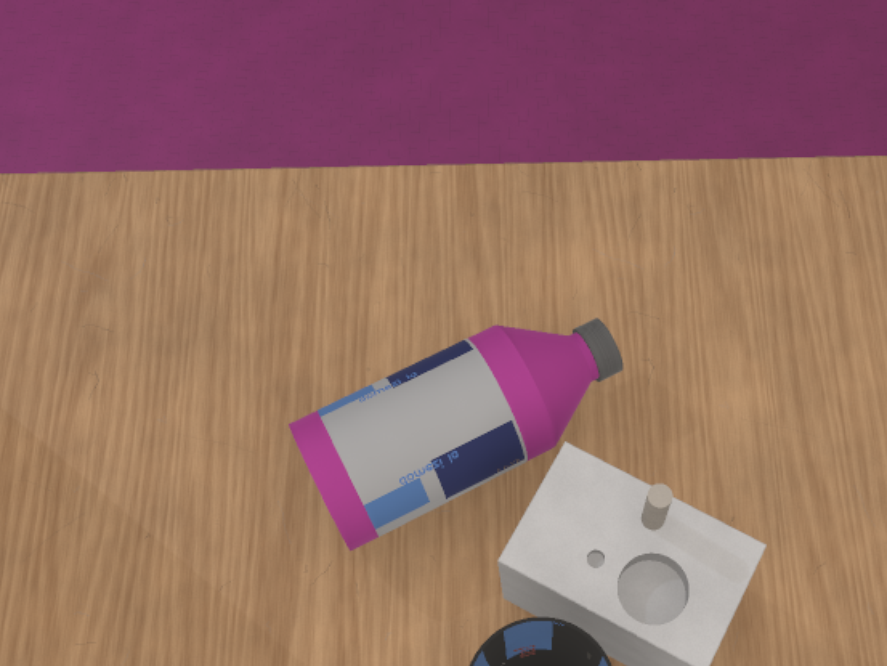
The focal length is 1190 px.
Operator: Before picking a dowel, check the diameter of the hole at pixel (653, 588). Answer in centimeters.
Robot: About 3.1 cm
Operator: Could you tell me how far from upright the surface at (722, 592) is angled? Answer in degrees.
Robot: About 90°
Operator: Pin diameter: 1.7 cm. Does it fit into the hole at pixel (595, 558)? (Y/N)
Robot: N
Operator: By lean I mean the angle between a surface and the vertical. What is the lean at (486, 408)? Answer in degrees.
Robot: About 68°
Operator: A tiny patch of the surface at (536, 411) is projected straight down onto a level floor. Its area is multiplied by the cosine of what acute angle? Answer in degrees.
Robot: About 43°
